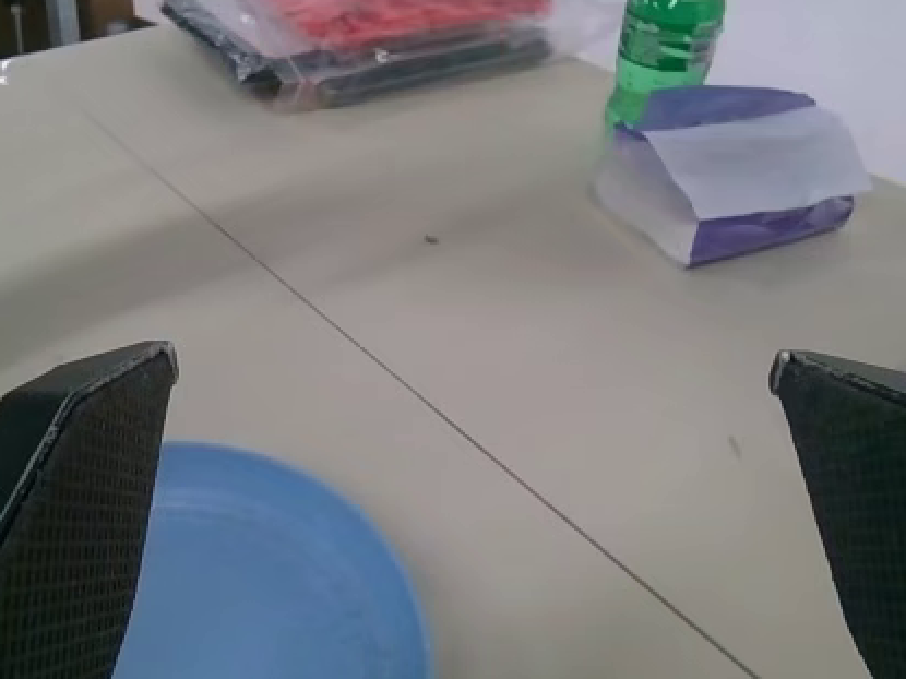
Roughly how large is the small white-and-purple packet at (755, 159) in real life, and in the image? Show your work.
Physical size ≈ 15.4 cm
Edge pixels: (599, 198), (849, 136)
Apparent size = √((849 - 599)² + (198 - 136)²) = 258 px
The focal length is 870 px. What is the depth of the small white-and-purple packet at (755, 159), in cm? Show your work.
Distance from the camera = focal length · physical size / apparent size = 870 · 15.4 / 258 = 51.9 cm
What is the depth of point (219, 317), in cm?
47.0
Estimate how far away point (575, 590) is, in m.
0.332
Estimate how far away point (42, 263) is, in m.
0.505
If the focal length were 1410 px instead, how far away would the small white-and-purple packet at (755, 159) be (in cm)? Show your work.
Distance from the camera = focal length · physical size / apparent size = 1410 · 15.4 / 258 = 84.2 cm
